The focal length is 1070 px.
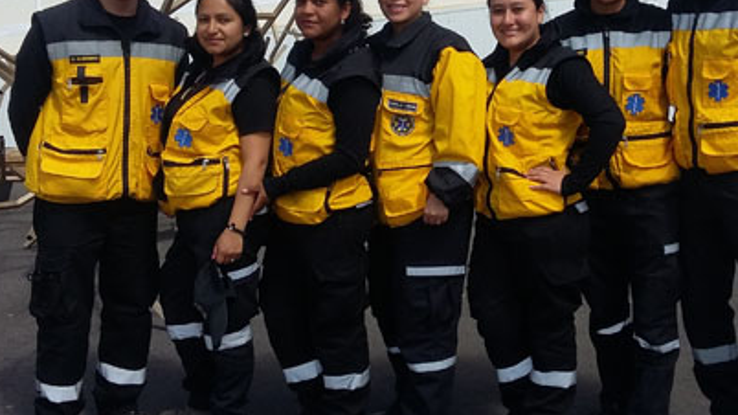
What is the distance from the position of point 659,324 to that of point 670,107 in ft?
2.75

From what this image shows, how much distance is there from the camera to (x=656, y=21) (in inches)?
159

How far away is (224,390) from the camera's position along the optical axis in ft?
14.4

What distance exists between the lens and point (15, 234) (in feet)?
27.5

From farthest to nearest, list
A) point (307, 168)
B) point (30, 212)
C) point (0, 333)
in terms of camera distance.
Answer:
1. point (30, 212)
2. point (0, 333)
3. point (307, 168)

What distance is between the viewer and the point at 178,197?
4.17m

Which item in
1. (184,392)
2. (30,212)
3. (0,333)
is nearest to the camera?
(184,392)

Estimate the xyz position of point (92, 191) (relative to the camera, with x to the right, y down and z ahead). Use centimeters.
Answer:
(-105, -6, 413)

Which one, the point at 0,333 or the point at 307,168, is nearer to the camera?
the point at 307,168

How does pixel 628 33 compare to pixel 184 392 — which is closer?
pixel 628 33

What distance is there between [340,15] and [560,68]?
879 mm

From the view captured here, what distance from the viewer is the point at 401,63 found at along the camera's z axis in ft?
13.2

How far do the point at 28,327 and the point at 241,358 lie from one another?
7.34 ft

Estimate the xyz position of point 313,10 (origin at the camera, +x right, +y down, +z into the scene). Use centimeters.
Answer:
(-21, -75, 404)

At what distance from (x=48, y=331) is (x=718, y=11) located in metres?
2.85

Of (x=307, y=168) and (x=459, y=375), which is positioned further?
(x=459, y=375)

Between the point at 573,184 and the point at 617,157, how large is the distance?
240 millimetres

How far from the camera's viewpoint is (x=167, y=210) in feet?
14.0

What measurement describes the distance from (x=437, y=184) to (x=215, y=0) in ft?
3.69

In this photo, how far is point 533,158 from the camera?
156 inches

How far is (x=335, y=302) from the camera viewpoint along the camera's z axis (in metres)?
4.16

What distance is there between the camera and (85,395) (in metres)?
5.07

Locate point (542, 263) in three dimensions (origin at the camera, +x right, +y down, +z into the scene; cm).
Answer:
(65, 21, 398)
